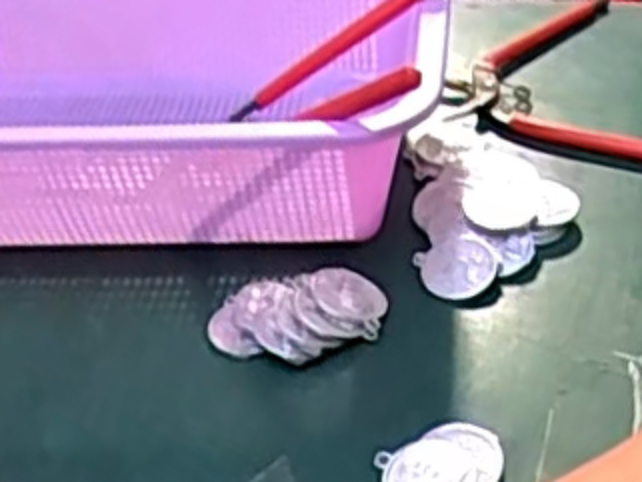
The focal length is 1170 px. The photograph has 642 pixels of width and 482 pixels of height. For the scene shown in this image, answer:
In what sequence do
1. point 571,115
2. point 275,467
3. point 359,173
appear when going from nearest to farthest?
point 275,467 → point 359,173 → point 571,115

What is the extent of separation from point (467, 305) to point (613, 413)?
0.238 ft

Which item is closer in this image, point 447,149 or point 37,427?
point 37,427

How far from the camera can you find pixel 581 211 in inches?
18.75

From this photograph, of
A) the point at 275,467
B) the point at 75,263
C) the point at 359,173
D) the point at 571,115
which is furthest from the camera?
the point at 571,115

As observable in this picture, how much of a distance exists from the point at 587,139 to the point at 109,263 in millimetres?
216

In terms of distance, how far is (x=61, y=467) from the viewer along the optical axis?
396mm

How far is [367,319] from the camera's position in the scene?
1.412 feet

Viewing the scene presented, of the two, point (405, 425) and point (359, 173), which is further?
point (359, 173)

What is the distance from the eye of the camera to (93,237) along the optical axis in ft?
1.565

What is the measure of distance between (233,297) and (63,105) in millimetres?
196

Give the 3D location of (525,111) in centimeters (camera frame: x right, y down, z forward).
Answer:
(9.6, -6.1, 54.4)

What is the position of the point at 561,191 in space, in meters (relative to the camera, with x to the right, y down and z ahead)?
(0.100, -0.021, 0.483)

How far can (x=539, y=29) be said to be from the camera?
609 millimetres

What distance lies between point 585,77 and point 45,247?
270 millimetres

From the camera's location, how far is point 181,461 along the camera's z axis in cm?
39.4

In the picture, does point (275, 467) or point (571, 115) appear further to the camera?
point (571, 115)

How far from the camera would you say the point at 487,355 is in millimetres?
416

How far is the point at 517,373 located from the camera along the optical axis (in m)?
0.408

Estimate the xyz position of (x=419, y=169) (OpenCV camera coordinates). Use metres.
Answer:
(0.043, -0.031, 0.506)

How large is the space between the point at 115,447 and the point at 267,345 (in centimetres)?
6.3

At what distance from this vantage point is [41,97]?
0.591 metres

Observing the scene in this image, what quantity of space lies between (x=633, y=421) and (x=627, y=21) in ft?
0.949
